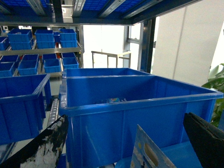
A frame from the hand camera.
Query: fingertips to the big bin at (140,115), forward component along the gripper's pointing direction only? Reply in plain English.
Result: About 0.187 meters, forward only.
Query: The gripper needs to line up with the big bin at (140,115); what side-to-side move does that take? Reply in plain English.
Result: About 0.053 meters right, I think.
